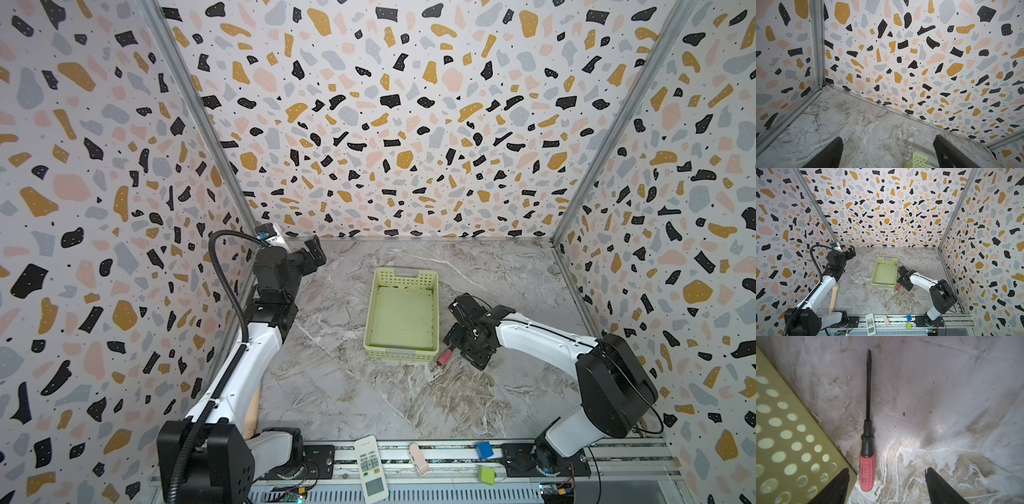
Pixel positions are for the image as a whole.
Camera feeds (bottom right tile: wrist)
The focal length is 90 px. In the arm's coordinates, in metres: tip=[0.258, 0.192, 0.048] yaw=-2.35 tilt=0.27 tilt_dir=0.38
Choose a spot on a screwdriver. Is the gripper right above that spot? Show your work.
Screwdriver: at (867, 472)
Spot straight below the gripper: (892, 450)
Offset right in the image ≈ -0.028 m
Offset up in the image ≈ -0.021 m
Image right, in the arm's axes = (cos(yaw), sin(yaw)) = (cos(-2.35), sin(-2.35)) = (-0.703, -0.711)
Image up, in the arm's axes = (-sin(yaw), cos(yaw)) = (0.711, -0.703)
Move = offset right * image right + offset up * image up = -0.028 * (-0.703, -0.711) + (-0.021) * (0.711, -0.703) = (0.005, 0.035) m
New position = tip + move = (0.258, 0.192) + (0.005, 0.035) = (0.263, 0.227) m
Length of the move = sqrt(0.005^2 + 0.035^2) = 0.035 m
Lined up (within 0.02 m)? 0.035 >= 0.02, so no
